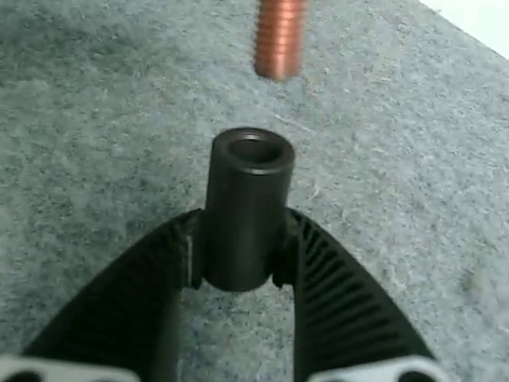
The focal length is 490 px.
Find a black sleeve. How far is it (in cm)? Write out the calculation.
Pixel: (248, 205)
Opposite edges: (237, 292), (254, 128)
Span in the image = √((254 - 237)² + (292 - 128)²) = 165 px
Real span ≈ 4.2 cm
Distance = focal length × real span / span in the image = 490 × 4.2 / 165 = 12.5 cm
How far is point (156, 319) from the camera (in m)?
0.088
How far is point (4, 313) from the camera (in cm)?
17.1
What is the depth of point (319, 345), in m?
0.085
